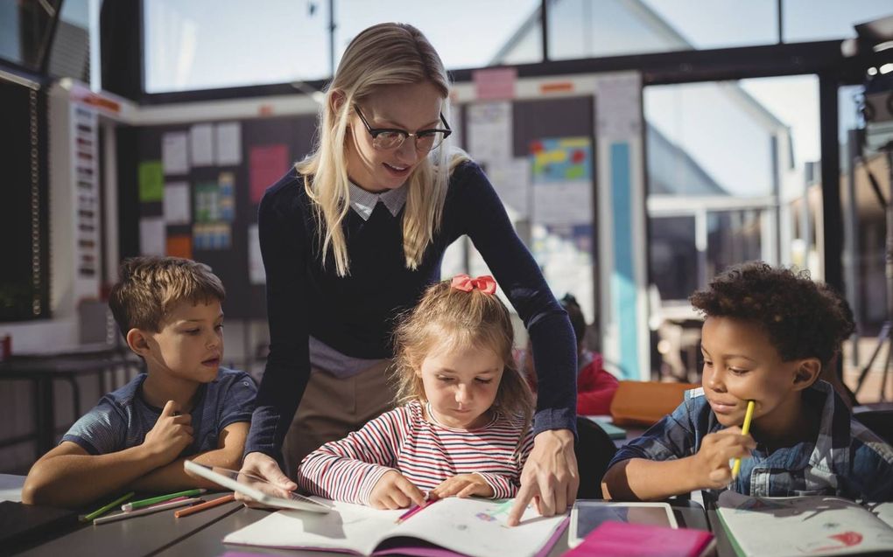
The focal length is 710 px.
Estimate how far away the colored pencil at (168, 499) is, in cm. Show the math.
Edges: (121, 508), (205, 490)
Physical size parallel to the image plane ≈ 13.5 cm
Size in pixels = √((205 - 121)² + (508 - 490)²) = 86 px
Distance = focal length · physical size / size in pixels = 710 · 13.5 / 86 = 111.5 cm
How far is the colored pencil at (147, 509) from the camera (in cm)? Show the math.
Edges: (92, 523), (201, 498)
Physical size parallel to the image plane ≈ 16.7 cm
Size in pixels = √((201 - 92)² + (523 - 498)²) = 112 px
Distance = focal length · physical size / size in pixels = 710 · 16.7 / 112 = 105.9 cm
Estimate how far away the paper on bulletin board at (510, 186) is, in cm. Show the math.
Edges: (514, 158), (514, 220)
Physical size parallel to the image plane ≈ 37.1 cm
Size in pixels = 220 - 158 = 62 px
Distance = focal length · physical size / size in pixels = 710 · 37.1 / 62 = 424.9 cm
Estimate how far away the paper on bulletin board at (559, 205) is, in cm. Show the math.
Edges: (533, 202), (592, 202)
Physical size parallel to the image plane ≈ 34.9 cm
Size in pixels = 592 - 533 = 59 px
Distance = focal length · physical size / size in pixels = 710 · 34.9 / 59 = 420.0 cm
